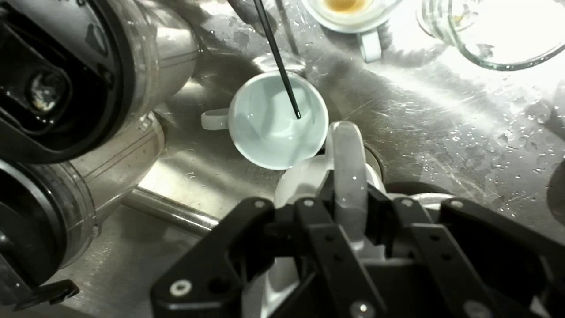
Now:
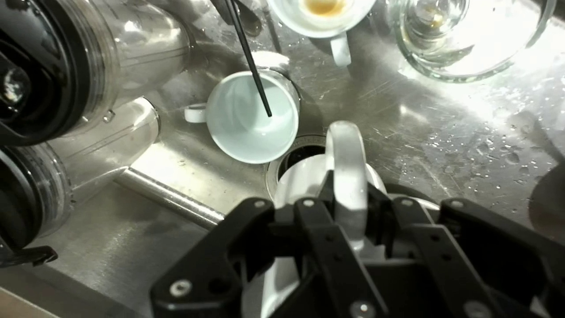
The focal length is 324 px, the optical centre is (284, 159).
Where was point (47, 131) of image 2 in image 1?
[84, 144]
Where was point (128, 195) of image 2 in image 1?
[133, 215]
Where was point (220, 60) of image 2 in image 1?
[231, 64]
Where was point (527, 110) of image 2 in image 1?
[544, 99]
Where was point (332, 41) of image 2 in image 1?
[362, 37]
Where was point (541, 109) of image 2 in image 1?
[558, 97]
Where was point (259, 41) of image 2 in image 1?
hidden
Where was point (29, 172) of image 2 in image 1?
[51, 194]
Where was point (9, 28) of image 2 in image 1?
[45, 21]
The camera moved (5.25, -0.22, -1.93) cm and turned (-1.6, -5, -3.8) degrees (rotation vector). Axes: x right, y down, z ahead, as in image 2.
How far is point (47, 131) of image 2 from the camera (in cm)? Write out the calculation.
In image 1: (84, 144)
Lens distortion: small
Corrected for the turn = (84, 144) rotated by (1.6, 5, 3.8) degrees = (122, 124)
Shift in x = 122 - 47 = 75 px
Pixels from centre = 122 - 284 = -162 px
Depth = (focal length × move right - pixels from centre × move ahead) / shift = (324 × 5.25 - (-162) × (-1.93)) / 75 = (1701 - 312.66) / 75 = 1388.34 / 75 = 18.5 cm
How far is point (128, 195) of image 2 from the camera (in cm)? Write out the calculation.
In image 1: (133, 215)
Lens distortion: small
Corrected for the turn = (133, 215) rotated by (1.6, 5, 3.8) degrees = (164, 195)
Shift in x = 164 - 128 = 36 px
Pixels from centre = 164 - 284 = -120 px
Depth = (focal length × move right - pixels from centre × move ahead) / shift = (324 × 5.25 - (-120) × (-1.93)) / 36 = (1701 - 231.6) / 36 = 1469.4 / 36 = 40.8 cm
